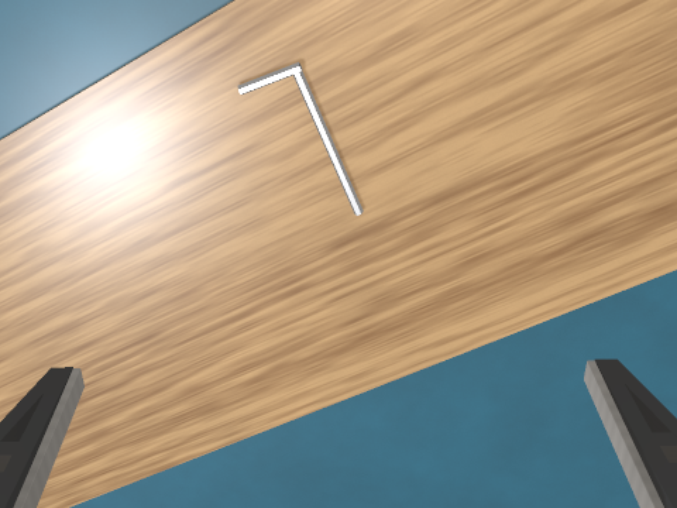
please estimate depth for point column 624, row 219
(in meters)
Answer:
Roughly 0.39 meters.
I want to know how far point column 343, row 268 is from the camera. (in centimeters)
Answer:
That's 41 centimeters.
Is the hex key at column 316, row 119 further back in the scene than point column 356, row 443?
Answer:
No
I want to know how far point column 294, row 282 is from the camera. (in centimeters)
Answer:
Close to 42 centimeters.
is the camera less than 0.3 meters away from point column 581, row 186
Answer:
No
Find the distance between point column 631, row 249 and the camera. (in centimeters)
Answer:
I'd say 40 centimeters.
